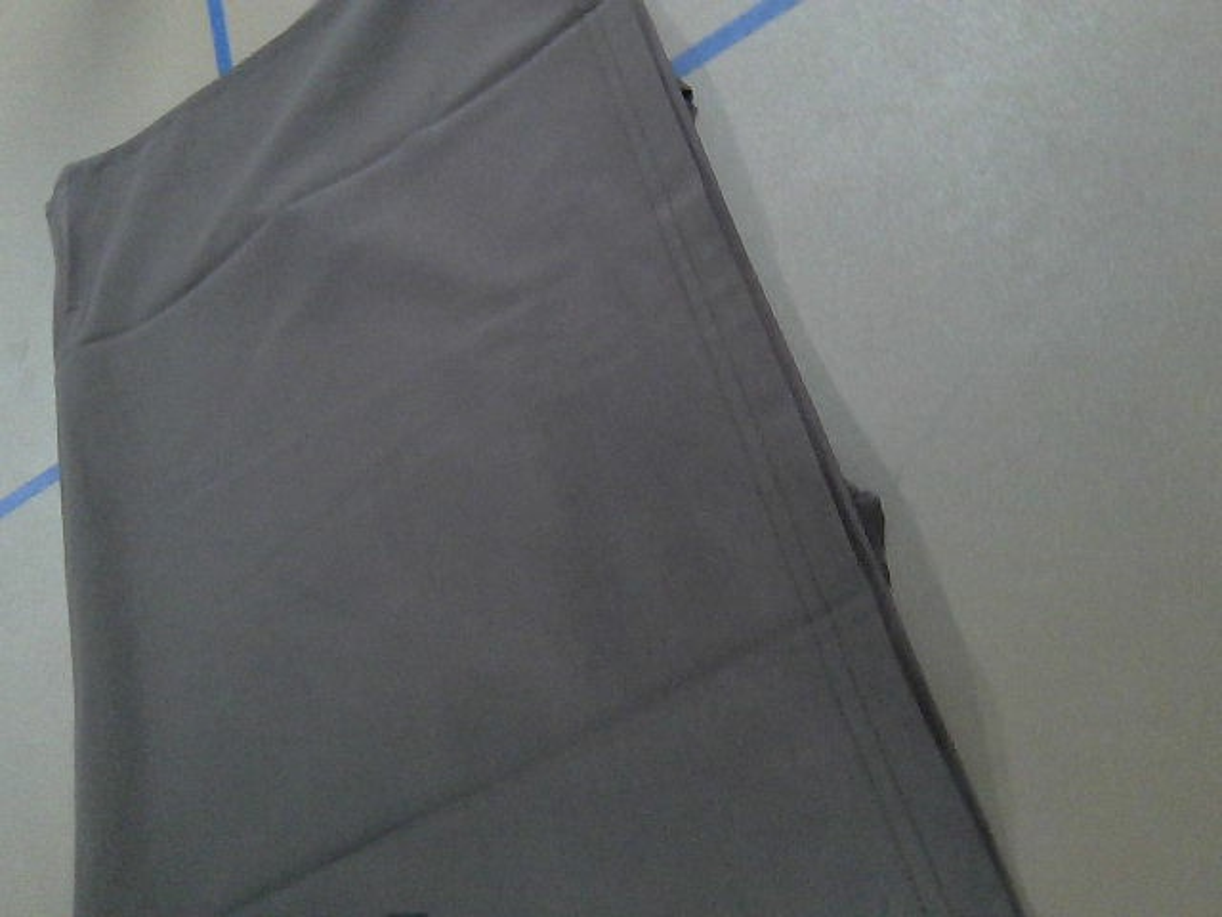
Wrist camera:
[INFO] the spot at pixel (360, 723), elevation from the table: 0.0 centimetres
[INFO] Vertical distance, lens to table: 26.4 centimetres
